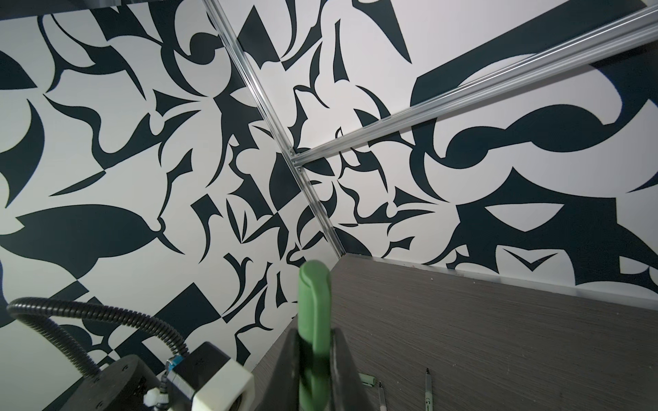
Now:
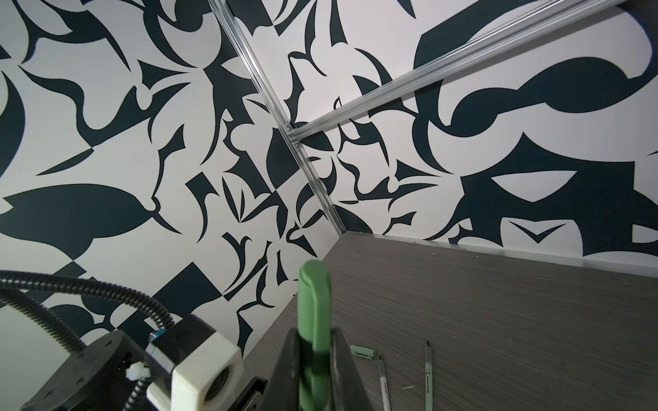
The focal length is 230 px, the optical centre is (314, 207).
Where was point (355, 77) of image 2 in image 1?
[356, 110]
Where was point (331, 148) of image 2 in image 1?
[332, 173]
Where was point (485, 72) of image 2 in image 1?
[475, 112]
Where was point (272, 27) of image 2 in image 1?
[280, 62]
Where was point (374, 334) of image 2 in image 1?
[373, 361]
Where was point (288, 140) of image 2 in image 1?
[290, 164]
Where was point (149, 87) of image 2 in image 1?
[162, 114]
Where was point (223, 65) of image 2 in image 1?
[232, 94]
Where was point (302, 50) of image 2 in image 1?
[307, 84]
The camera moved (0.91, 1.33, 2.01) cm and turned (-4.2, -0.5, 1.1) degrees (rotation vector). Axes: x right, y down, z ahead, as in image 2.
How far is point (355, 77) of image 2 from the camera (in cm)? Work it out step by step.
In image 1: (356, 110)
Lens distortion: small, but non-square pixels can throw off triangulation
Estimated depth ≈ 54.2 cm
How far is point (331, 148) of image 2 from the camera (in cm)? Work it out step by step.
In image 1: (332, 173)
Lens distortion: small
With the camera's turn undone = (332, 173) rotated by (4.2, 0.5, -1.1) degrees = (333, 155)
Disparity in y = 155 − 148 = 7 px, too small to triangulate
Estimated depth ≈ 74.0 cm
